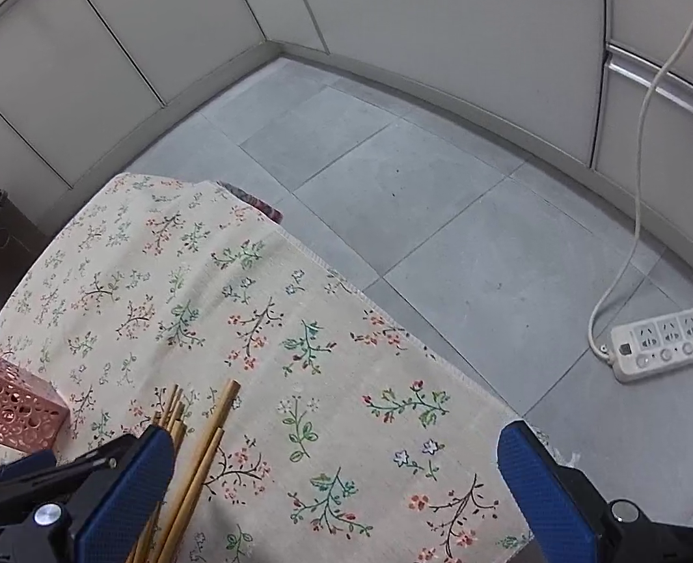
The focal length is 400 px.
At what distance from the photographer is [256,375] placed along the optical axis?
28.5 cm

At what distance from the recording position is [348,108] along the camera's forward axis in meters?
0.91

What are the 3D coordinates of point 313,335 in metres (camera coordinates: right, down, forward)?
(-0.024, 0.039, 0.286)

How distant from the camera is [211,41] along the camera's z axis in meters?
1.07

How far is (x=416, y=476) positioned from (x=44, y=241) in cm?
123.4

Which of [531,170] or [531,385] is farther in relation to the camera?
[531,170]

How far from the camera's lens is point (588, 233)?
55.2cm

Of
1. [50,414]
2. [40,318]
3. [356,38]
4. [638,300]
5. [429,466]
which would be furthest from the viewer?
[356,38]

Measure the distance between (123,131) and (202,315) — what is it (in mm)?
1083

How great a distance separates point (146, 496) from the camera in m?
0.08

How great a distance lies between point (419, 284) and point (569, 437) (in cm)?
30.9

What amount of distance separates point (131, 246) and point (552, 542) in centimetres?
46.3

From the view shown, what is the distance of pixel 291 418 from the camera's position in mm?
259

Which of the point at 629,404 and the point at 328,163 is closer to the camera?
the point at 629,404

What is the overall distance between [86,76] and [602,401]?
4.645 ft

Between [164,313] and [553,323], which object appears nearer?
[164,313]

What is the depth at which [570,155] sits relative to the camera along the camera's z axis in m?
0.53

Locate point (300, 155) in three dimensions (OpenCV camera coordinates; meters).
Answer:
(-0.101, -0.284, 0.864)

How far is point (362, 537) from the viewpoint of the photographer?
0.663 feet

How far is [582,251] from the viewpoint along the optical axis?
53.9cm

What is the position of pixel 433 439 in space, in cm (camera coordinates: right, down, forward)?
(5.2, 9.3, 22.2)

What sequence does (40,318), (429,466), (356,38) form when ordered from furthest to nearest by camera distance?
1. (356,38)
2. (40,318)
3. (429,466)

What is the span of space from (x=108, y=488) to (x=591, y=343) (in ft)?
1.79
